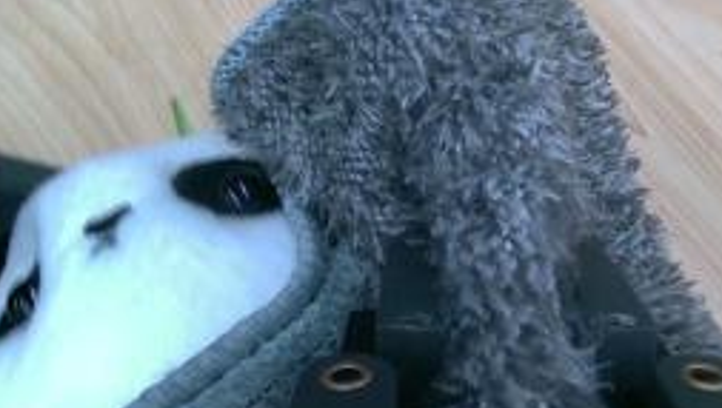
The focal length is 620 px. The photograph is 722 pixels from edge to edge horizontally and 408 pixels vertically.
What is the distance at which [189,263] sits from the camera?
9.5 cm

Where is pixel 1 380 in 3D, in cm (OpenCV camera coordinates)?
(-6.4, 3.2, 11.7)

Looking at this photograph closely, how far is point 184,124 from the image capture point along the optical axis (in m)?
0.258

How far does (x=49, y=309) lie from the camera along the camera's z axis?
119 millimetres

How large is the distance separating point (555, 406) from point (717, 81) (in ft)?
0.650

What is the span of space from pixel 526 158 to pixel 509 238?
14 mm

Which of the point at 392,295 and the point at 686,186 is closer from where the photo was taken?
the point at 392,295

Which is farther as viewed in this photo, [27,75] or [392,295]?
[27,75]

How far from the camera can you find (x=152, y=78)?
0.270 metres

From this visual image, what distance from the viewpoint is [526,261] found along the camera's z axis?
0.261 ft

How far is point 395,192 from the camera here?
0.100m

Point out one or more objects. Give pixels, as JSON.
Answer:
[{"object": "grey cloth", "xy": [435, 141]}]

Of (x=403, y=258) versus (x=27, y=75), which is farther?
(x=27, y=75)

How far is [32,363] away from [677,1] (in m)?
0.244

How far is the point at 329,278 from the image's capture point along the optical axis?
0.101m

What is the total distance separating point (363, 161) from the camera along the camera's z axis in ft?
0.348

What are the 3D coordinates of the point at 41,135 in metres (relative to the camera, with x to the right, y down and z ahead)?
(-0.127, -0.027, 0.269)
